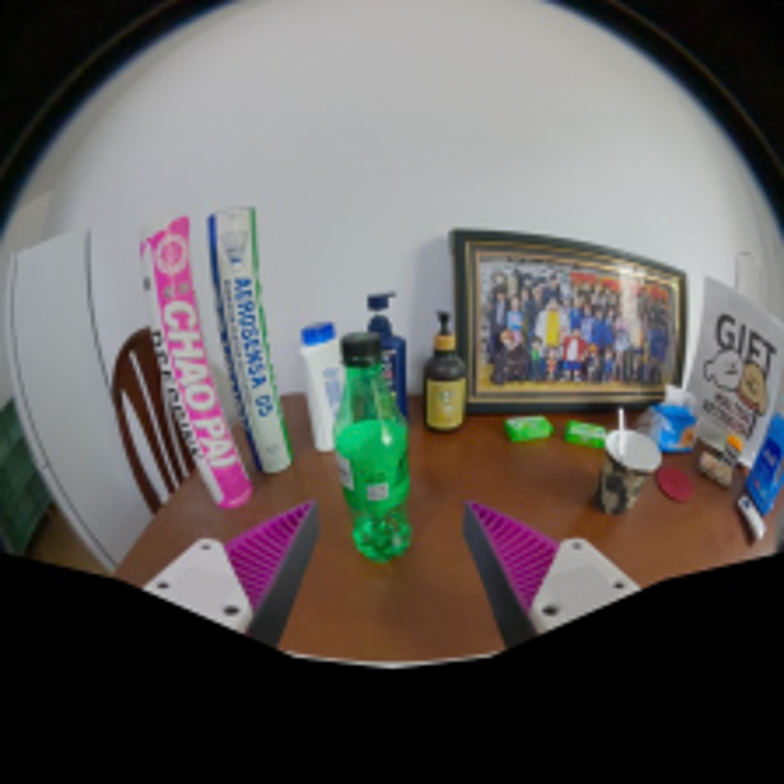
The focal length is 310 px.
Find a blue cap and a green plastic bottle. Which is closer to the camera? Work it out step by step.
Blue cap: at (316, 334), depth ≈ 44.3 cm
Green plastic bottle: at (372, 435), depth ≈ 23.7 cm
Comparison: 23.7 < 44.3
Answer: green plastic bottle
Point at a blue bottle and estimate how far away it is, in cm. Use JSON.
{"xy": [393, 348], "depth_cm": 46.9}
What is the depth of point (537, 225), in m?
0.507
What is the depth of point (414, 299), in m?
0.599
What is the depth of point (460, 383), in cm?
49.6
